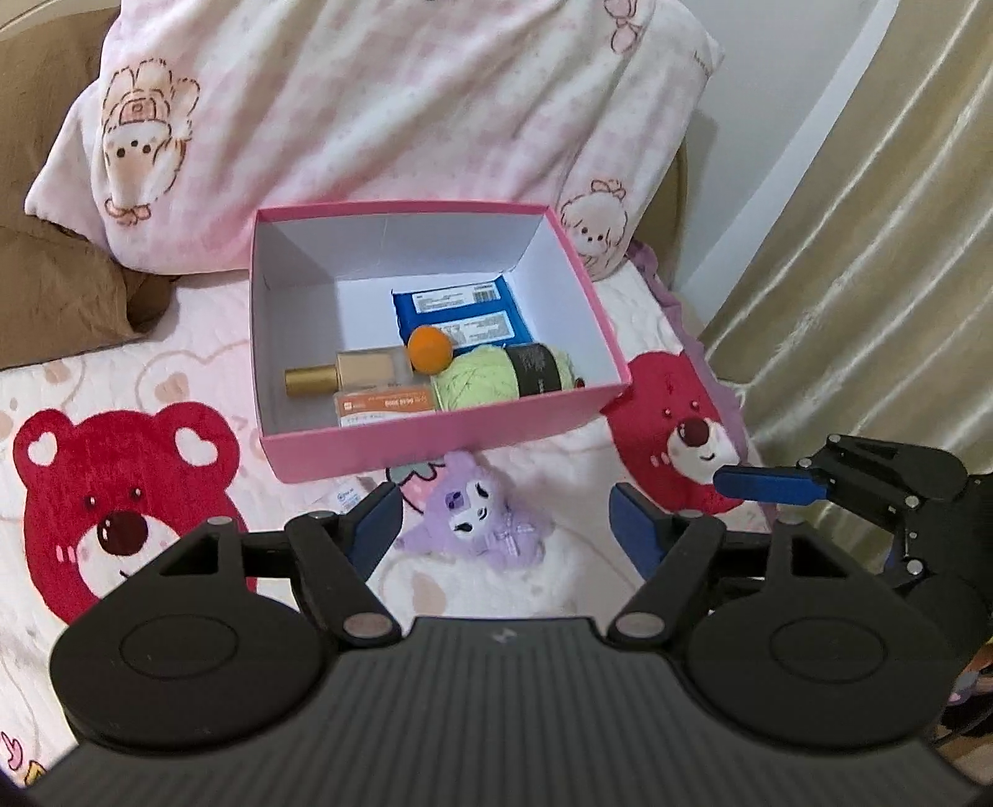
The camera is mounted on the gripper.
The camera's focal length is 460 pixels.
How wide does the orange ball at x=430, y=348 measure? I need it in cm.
4.1 cm
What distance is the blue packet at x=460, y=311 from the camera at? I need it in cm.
46.2 cm
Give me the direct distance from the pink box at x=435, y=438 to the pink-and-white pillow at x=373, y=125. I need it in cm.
27.4 cm
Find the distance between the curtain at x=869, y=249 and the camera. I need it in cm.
55.9 cm
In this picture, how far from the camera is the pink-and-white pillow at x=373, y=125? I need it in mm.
348 mm
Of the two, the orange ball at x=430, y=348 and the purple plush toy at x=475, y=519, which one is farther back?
The orange ball
